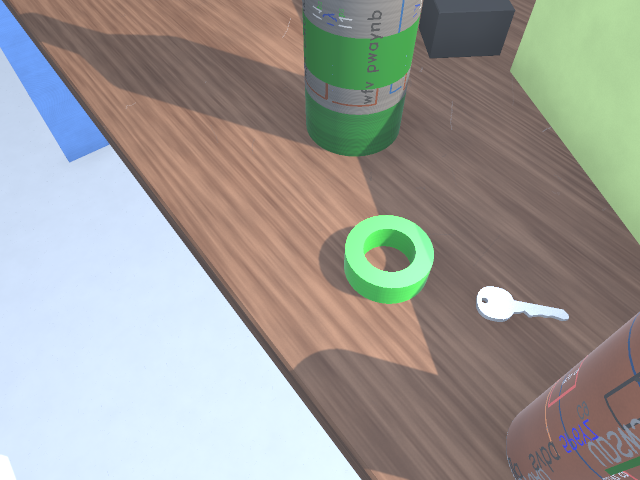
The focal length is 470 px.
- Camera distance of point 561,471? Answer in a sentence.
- The camera is separated from point 561,471 by 18.9 cm.
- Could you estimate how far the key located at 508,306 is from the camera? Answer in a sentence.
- The key located at 508,306 has a depth from the camera of 28.4 cm.
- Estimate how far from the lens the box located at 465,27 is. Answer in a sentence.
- The box located at 465,27 appears at a camera distance of 41.4 cm.
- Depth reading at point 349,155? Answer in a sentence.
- Measured from the camera, point 349,155 is 36.2 cm away.
